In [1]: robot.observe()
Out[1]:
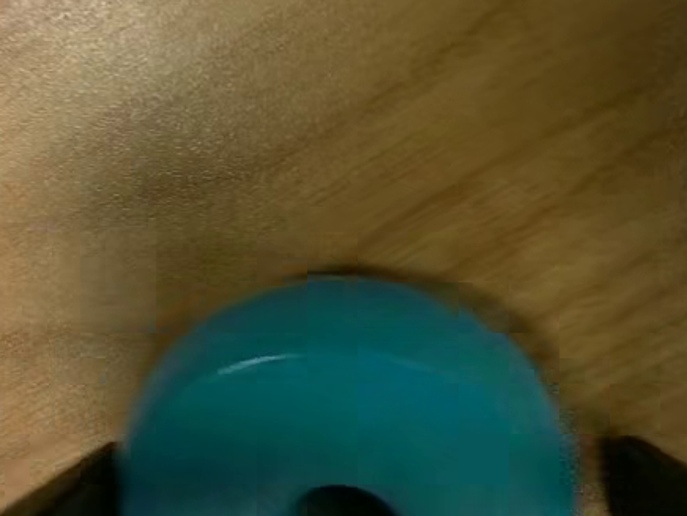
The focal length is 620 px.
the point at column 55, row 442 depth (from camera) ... 9.8 centimetres
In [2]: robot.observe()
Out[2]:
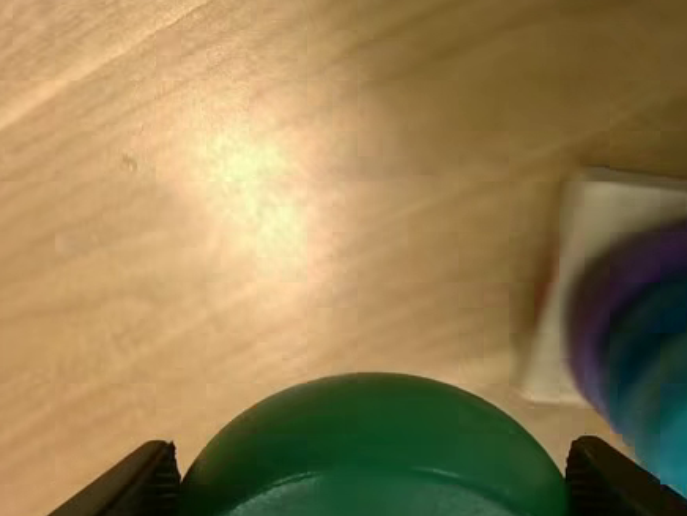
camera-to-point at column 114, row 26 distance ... 18.3 centimetres
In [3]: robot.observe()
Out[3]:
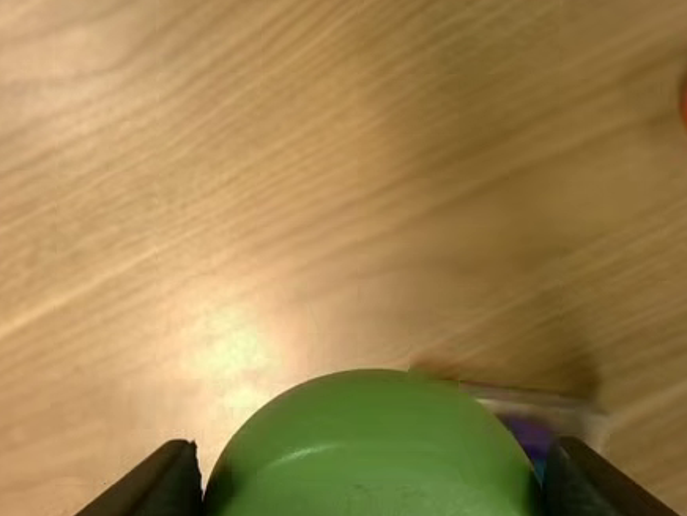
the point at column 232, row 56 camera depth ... 24.4 centimetres
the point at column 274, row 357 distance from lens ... 26.8 centimetres
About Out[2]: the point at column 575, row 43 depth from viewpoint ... 18.1 centimetres
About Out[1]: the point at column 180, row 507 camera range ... 7.4 centimetres
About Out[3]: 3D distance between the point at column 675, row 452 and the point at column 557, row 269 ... 10.2 centimetres
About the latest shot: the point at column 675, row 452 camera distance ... 27.1 centimetres
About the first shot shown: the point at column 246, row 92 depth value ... 7.7 centimetres
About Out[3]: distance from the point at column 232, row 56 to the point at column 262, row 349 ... 12.2 centimetres
